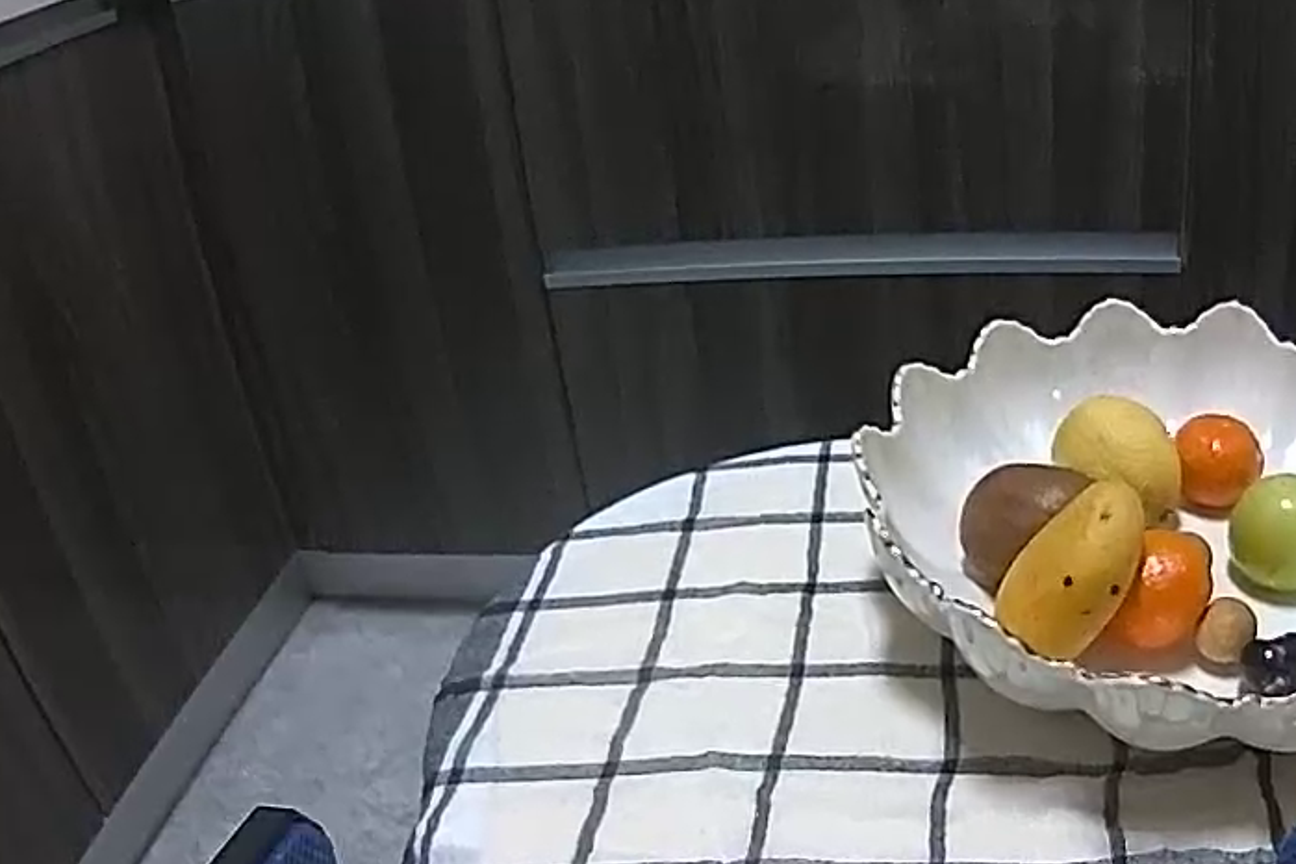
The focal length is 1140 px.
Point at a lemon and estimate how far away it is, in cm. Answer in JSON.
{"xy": [1118, 449], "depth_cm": 47.6}
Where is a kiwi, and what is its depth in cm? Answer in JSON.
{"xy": [1002, 514], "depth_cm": 45.1}
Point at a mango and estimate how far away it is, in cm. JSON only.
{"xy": [1072, 570], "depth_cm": 39.4}
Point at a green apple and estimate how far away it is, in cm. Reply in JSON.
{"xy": [1285, 533], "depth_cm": 43.6}
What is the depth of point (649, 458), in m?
1.150
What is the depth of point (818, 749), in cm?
41.8
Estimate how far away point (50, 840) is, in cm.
83.2
